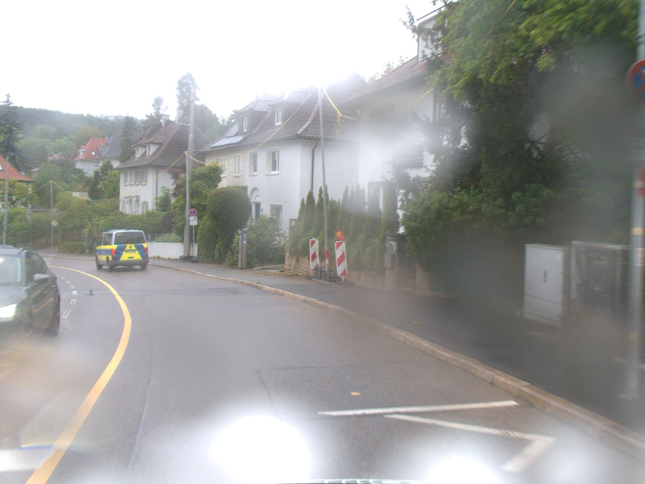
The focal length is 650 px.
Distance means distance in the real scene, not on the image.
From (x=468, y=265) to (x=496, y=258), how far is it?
64cm

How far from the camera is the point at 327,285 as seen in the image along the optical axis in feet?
65.1

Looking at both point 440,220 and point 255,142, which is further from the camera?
point 255,142

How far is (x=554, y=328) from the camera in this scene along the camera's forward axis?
1039 cm

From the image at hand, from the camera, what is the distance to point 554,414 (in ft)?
19.1

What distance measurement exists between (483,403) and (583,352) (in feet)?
8.80

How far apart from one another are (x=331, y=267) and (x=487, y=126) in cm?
839

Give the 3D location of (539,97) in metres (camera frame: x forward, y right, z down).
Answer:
(15.17, 5.06, -3.21)

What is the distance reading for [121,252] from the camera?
3117 centimetres

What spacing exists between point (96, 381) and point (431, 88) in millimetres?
6664

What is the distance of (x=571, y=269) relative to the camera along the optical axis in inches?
394

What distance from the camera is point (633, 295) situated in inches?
344

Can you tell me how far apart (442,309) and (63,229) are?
55803 mm

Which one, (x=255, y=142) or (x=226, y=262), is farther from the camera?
(x=255, y=142)

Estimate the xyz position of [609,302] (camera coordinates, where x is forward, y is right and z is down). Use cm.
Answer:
(908, 401, 81)

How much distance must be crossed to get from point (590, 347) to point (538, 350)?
2.35ft

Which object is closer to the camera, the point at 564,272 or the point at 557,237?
the point at 564,272

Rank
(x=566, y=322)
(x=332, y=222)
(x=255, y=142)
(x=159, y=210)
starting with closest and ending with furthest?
(x=566, y=322), (x=332, y=222), (x=255, y=142), (x=159, y=210)

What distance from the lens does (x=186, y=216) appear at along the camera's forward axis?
3886 cm

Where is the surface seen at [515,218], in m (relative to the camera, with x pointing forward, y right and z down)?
(13.87, 4.12, -0.49)

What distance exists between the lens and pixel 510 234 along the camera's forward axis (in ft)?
45.3

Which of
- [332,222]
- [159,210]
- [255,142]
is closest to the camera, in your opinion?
[332,222]

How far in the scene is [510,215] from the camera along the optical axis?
45.7ft
